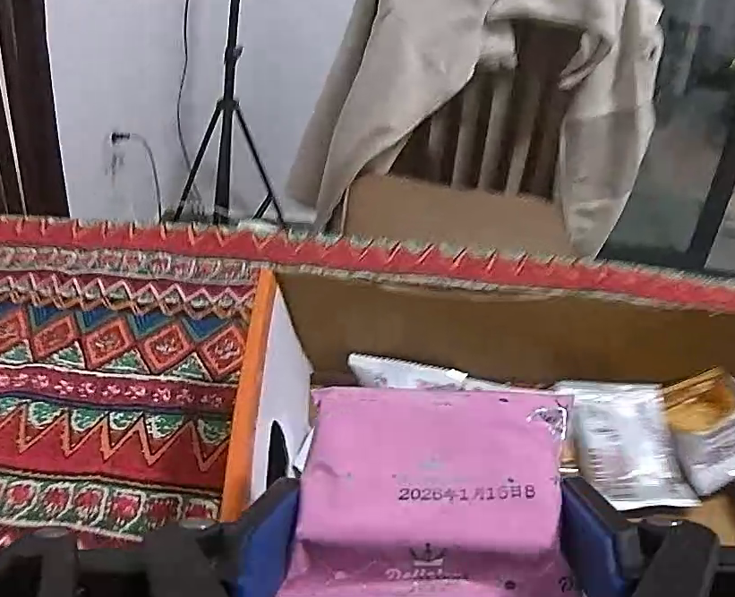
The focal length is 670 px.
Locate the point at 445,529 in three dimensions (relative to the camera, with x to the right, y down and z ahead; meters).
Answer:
(0.014, 0.044, 0.122)

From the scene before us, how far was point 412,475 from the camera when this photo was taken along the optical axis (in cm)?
13.3

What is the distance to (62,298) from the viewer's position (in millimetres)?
403

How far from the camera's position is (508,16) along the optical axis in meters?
1.000

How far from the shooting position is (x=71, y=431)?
0.311 meters

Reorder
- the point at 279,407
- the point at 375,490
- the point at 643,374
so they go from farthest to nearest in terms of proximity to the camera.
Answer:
the point at 643,374 > the point at 279,407 > the point at 375,490

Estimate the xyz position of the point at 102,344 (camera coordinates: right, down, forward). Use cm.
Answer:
(-15.6, 2.5, 37.1)

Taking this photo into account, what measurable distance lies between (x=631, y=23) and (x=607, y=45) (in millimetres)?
59

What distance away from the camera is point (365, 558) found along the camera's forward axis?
124 mm

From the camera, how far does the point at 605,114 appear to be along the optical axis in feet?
3.485

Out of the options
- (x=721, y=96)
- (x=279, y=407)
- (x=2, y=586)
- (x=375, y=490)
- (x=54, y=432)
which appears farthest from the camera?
(x=721, y=96)

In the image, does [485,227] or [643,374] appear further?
[485,227]

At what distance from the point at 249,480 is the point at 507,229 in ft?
2.928

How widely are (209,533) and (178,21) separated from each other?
1536mm

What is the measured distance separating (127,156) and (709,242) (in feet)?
5.914

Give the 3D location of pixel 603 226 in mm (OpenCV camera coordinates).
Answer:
(427, -133, 1160)

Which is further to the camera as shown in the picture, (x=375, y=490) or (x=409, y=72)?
(x=409, y=72)

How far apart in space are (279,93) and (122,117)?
447 millimetres

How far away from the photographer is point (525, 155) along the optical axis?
3.727 ft

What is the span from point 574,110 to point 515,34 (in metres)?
0.165

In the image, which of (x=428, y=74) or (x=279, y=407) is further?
(x=428, y=74)

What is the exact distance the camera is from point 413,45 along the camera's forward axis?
1.010m

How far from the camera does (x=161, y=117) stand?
1494mm
